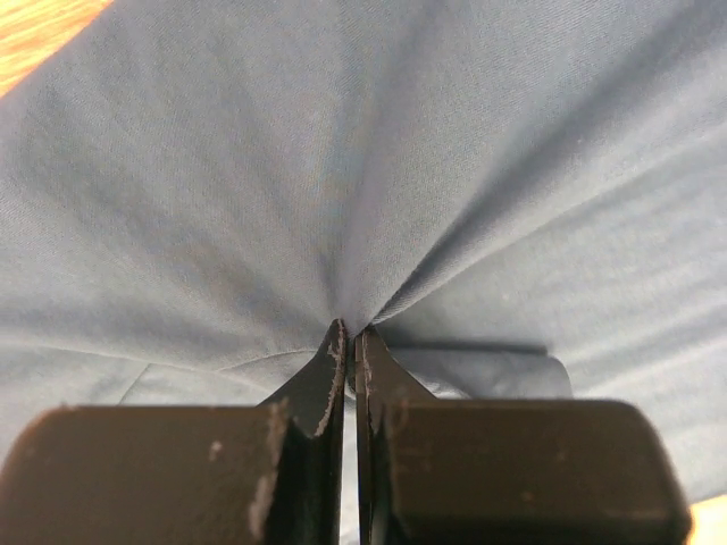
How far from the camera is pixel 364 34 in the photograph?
0.449 ft

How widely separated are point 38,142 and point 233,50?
7.4cm

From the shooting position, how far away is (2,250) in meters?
0.163

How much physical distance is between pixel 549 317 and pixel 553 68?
0.097m

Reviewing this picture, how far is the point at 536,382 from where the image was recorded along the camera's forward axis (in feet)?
0.634

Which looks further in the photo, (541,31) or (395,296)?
(395,296)

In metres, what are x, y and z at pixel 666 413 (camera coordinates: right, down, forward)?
(0.147, 0.068, 0.215)

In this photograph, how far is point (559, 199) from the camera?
0.159m

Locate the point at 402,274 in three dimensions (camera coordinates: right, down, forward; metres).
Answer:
(0.014, 0.000, 0.165)

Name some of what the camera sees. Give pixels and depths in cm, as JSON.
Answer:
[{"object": "t-shirt", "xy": [341, 170], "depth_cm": 15.6}]

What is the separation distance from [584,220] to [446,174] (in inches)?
2.27

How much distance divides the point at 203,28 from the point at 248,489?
14.5 centimetres

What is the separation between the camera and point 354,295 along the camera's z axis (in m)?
0.168

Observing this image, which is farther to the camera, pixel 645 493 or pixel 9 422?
pixel 9 422

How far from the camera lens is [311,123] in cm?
14.9

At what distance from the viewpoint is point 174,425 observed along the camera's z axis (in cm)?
3.3

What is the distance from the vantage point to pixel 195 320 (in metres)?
0.179
